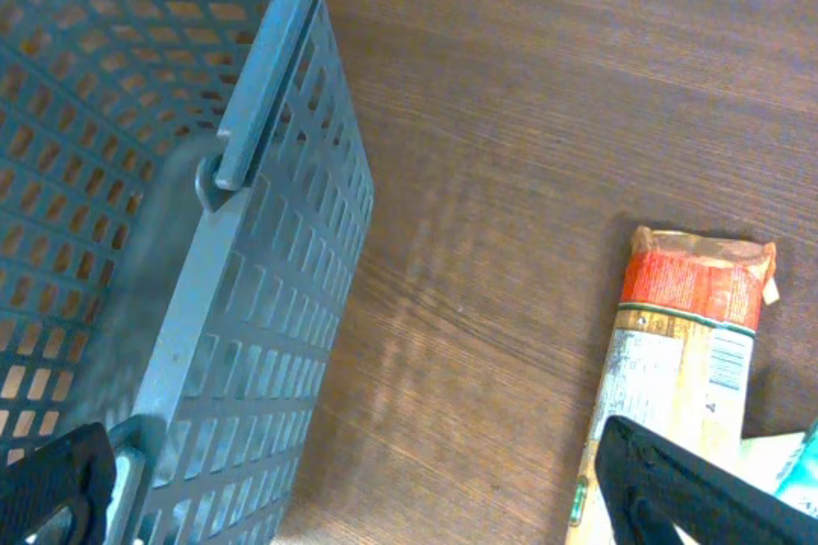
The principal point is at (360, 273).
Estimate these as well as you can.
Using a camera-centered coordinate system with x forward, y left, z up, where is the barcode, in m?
(0.329, -0.252, -0.047)
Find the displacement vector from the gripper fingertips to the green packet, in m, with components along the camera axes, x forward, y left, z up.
(0.198, -0.272, -0.096)
